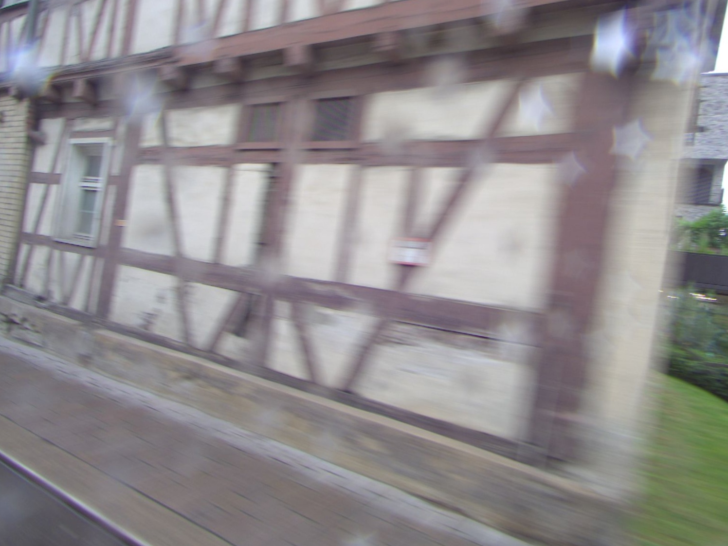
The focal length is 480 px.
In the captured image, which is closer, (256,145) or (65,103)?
(256,145)

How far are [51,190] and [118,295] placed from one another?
228cm

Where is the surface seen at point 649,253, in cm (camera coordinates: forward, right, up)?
(282, 172, 11)

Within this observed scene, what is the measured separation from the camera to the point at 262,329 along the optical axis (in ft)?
14.4

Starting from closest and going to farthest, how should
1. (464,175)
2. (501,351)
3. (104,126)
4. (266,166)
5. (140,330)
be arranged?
(501,351) < (464,175) < (266,166) < (140,330) < (104,126)

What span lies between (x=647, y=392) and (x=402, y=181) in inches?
86.1

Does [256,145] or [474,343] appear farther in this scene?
[256,145]

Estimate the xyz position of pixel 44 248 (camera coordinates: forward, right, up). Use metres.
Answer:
(6.77, -4.38, 0.31)

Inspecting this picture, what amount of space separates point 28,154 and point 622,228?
784cm

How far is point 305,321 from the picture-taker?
4150 mm

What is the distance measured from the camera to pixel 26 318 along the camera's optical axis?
650cm

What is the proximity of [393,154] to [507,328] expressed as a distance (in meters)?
1.61

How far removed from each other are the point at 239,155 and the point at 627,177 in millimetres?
3455

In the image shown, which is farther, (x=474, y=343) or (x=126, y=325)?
(x=126, y=325)

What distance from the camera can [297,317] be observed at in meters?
4.15

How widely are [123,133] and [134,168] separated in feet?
1.84

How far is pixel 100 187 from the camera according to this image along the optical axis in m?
6.08

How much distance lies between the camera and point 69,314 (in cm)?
611

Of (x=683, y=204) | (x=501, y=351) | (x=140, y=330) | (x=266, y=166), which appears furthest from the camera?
(x=140, y=330)

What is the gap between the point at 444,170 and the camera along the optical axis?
3.57m

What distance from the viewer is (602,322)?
9.44 feet

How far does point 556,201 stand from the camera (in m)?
3.12

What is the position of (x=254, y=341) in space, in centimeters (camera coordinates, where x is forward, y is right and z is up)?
(438, -99, -60)
